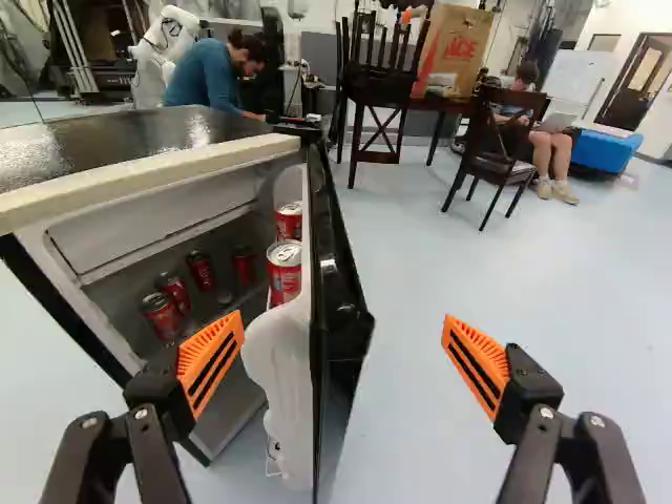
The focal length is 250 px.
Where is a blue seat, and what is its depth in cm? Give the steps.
Pixel: (607, 148)
Edge pixels: (604, 173), (608, 132)
Apparent size = sqrt((608 - 604)^2 + (173 - 132)^2) = 41 px
True size ≈ 46.6 cm
Distance from the camera = focal length * true size / apparent size = 250 * 46.6 / 41 = 284.1 cm
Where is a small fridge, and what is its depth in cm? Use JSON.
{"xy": [158, 190], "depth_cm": 32.2}
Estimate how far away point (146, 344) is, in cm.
56.2
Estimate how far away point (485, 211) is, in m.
2.153
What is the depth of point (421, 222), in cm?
190.4
